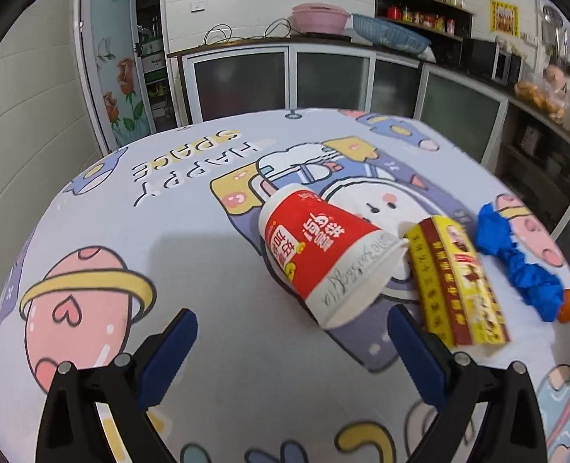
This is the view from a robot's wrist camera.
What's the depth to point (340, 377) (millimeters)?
119 millimeters.
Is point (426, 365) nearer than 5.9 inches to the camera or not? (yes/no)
Yes.
